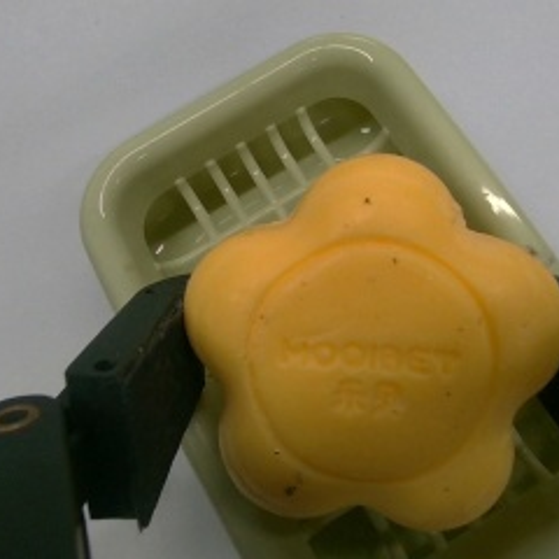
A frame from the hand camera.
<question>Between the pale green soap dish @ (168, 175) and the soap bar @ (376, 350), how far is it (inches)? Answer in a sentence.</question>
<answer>As the crow flies, the soap bar @ (376, 350) to the pale green soap dish @ (168, 175) is 3.1 in.</answer>
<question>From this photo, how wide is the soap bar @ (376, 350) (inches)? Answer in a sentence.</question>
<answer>The estimated width of the soap bar @ (376, 350) is 2.1 in.</answer>
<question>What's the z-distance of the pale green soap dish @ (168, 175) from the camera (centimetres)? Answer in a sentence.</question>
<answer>From where the picture was taken, the pale green soap dish @ (168, 175) is about 12.3 cm away.</answer>
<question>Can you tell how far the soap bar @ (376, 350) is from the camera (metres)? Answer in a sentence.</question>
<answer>Along the camera's viewing axis, the soap bar @ (376, 350) is 0.067 m out.</answer>
